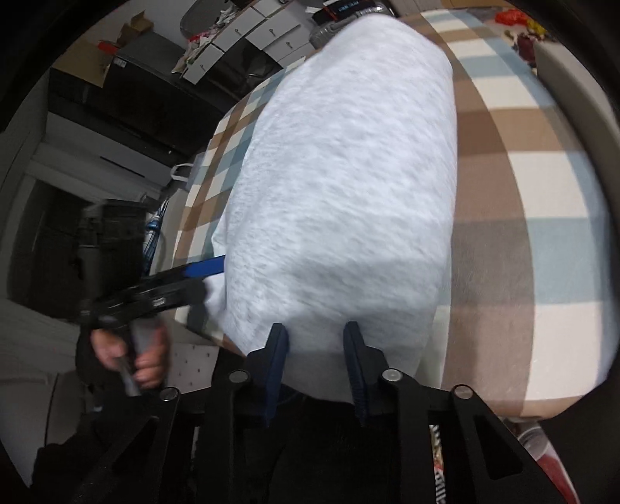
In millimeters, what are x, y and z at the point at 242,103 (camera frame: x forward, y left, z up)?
(506, 199, 434)

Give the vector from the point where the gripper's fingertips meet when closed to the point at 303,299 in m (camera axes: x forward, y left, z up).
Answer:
(0.010, 0.009, 0.017)

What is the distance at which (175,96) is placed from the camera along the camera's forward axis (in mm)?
1207

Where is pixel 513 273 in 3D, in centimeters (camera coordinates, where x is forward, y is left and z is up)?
(13.7, -15.1, -0.5)

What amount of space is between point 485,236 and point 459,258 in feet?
0.10

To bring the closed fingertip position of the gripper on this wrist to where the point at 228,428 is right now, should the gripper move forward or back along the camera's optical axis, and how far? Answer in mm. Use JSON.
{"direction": "back", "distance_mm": 75}

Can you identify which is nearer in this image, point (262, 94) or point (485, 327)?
point (485, 327)

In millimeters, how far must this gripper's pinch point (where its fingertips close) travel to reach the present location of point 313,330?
8

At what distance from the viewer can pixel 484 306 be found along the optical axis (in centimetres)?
14.8

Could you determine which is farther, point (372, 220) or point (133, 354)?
point (133, 354)

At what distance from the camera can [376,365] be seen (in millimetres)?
89

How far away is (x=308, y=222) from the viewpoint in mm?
146

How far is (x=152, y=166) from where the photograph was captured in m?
2.13

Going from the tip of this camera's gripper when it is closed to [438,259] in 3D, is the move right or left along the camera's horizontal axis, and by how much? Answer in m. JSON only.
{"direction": "right", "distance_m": 0.071}

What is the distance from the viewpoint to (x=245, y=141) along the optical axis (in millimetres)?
396

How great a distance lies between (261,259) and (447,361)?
0.16 metres

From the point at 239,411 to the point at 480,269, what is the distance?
18.5 cm

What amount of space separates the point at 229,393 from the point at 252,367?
0.02 m

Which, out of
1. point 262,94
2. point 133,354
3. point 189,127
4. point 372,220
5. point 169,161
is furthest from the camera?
point 169,161

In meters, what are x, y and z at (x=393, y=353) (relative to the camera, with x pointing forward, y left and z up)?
(0.128, -0.044, -0.051)

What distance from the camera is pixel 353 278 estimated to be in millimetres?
132

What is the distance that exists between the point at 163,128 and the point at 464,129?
2.36 m

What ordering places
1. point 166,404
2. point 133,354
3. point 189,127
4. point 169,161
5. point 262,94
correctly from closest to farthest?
1. point 166,404
2. point 133,354
3. point 262,94
4. point 189,127
5. point 169,161

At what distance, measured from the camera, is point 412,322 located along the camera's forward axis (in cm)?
12.8

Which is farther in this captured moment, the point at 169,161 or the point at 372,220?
the point at 169,161

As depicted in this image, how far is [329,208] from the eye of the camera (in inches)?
5.58

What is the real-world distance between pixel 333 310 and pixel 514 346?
14.2cm
